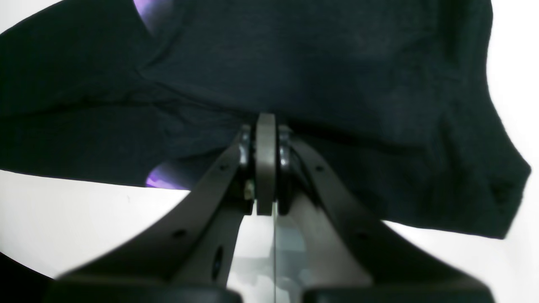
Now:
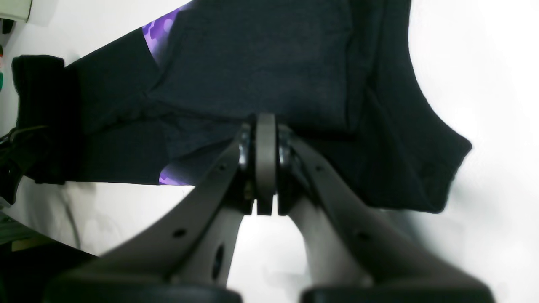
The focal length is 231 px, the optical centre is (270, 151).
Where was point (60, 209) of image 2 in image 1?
out of view
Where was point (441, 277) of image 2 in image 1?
on the gripper
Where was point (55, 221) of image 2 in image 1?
out of view
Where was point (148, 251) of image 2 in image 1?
on the gripper
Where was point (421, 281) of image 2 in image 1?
on the gripper
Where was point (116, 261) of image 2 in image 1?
on the gripper
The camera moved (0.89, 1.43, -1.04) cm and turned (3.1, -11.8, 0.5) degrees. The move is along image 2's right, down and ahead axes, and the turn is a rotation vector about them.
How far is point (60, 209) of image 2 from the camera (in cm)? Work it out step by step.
Same point in image 1: out of view, so can't triangulate
Depth ≈ 38.7 cm
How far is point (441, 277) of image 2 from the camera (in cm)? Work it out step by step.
Same point in image 1: it moves with the camera, so can't triangulate
Depth ≈ 4.7 cm
